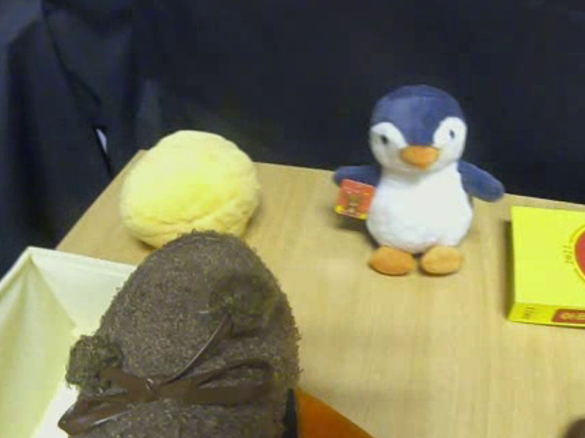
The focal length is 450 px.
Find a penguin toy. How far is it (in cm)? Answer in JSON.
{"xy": [418, 180], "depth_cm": 44.0}
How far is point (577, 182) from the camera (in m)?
0.608
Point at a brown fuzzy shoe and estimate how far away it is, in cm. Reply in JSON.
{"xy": [182, 369], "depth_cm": 11.7}
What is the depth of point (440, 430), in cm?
33.9
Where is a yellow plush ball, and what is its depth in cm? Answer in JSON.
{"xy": [189, 187], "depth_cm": 47.1}
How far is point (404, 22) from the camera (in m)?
0.558
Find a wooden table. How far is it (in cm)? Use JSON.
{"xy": [453, 372], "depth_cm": 38.5}
